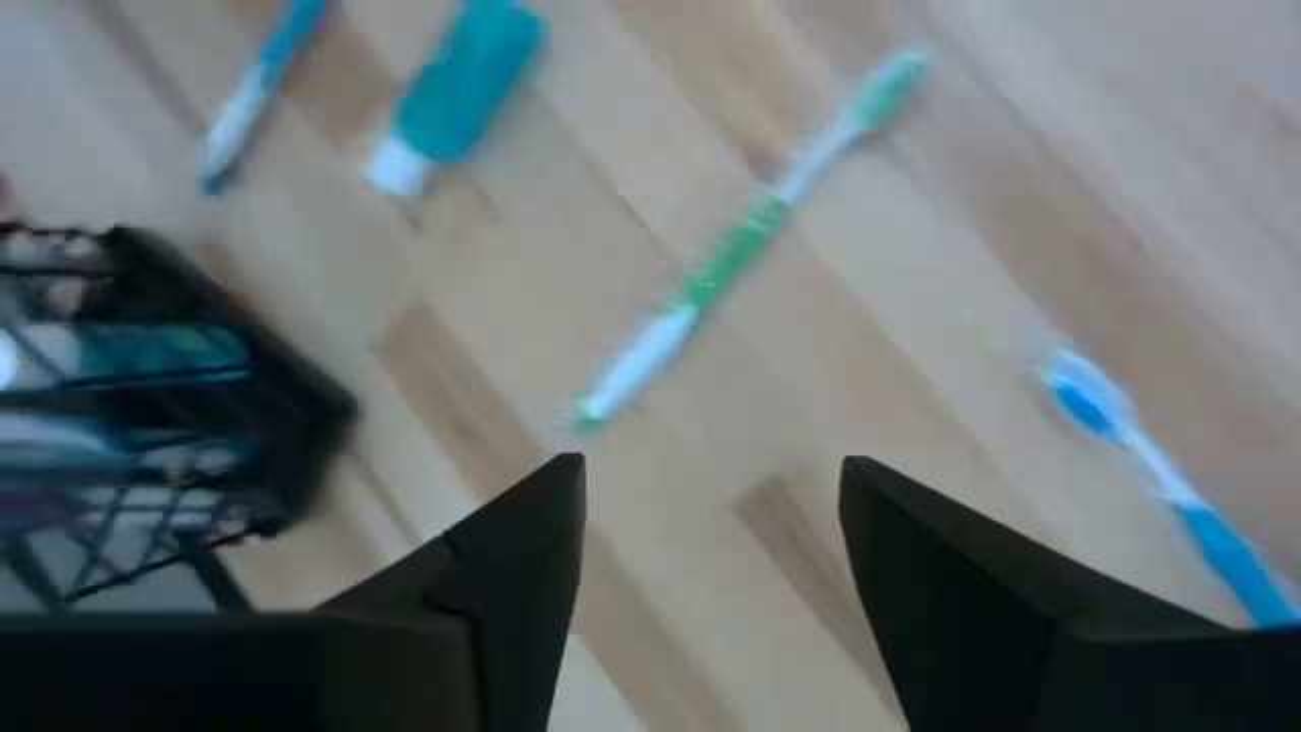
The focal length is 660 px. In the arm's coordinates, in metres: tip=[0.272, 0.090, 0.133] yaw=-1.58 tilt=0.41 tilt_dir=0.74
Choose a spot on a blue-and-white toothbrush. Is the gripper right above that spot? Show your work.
Blue-and-white toothbrush: at (1094, 403)
Going straight down, the gripper lands at: (790, 394)
Error right in the picture ≈ 0.098 m
Error up in the picture ≈ 0.001 m
Picture right, in the arm's axes = (cos(yaw), sin(yaw)) = (cos(-1.58), sin(-1.58)) = (-0.009, -1.000)
Picture up, in the arm's axes = (-sin(yaw), cos(yaw)) = (1.000, -0.009)
Move = error right · picture right + error up · picture up = 0.098 · (-0.009, -1.000) + 0.001 · (1.000, -0.009) = (0.000, -0.098) m
Target = tip + move = (0.272, 0.090) + (0.000, -0.098) = (0.272, -0.008) m
Length of the move = √(0.000² + (-0.098)²) = 0.098 m
Lined up (within 0.02 m)? 0.098 ≥ 0.02, so no
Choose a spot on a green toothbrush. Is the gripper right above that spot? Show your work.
Green toothbrush: at (887, 90)
Going straight down, the gripper lands at: (790, 394)
Error right in the picture ≈ 0.032 m
Error up in the picture ≈ 0.108 m
Picture right, in the arm's axes = (cos(yaw), sin(yaw)) = (cos(-1.58), sin(-1.58)) = (-0.009, -1.000)
Picture up, in the arm's axes = (-sin(yaw), cos(yaw)) = (1.000, -0.009)
Move = error right · picture right + error up · picture up = 0.032 · (-0.009, -1.000) + 0.108 · (1.000, -0.009) = (0.108, -0.033) m
Target = tip + move = (0.272, 0.090) + (0.108, -0.033) = (0.380, 0.057) m
Length of the move = √(0.108² + (-0.033)²) = 0.113 m
Lined up (within 0.02 m)? 0.113 ≥ 0.02, so no
